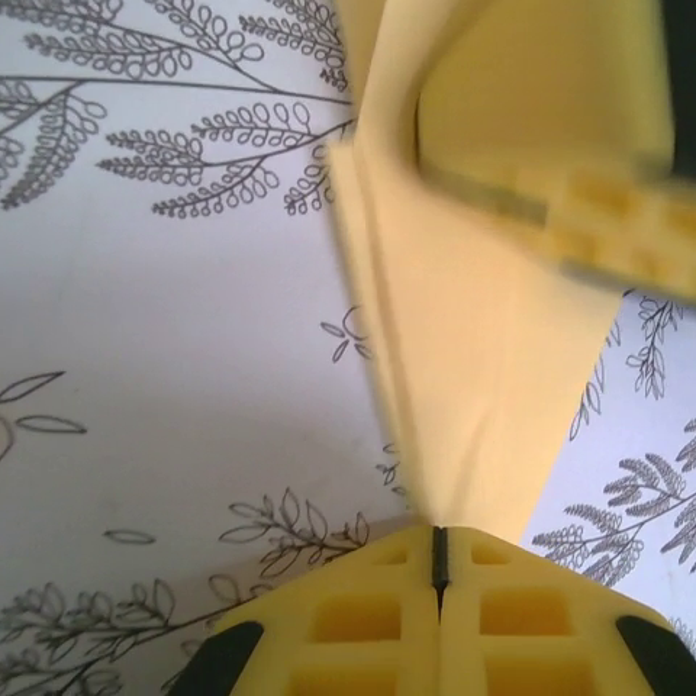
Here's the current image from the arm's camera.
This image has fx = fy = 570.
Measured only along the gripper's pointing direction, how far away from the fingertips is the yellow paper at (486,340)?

26mm

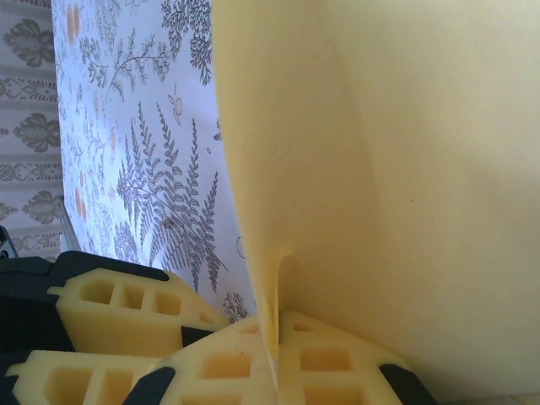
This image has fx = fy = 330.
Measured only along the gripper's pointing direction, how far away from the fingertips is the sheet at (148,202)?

106mm

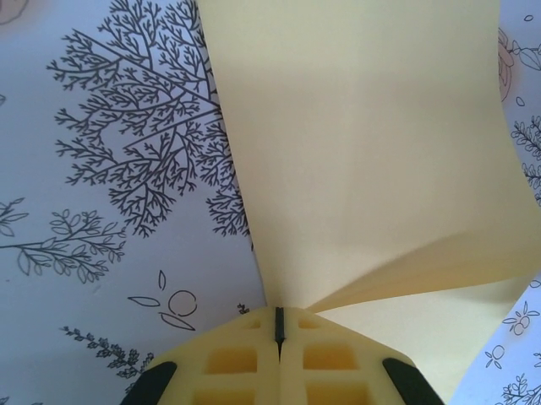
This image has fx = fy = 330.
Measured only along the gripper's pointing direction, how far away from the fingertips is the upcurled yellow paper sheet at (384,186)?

26mm

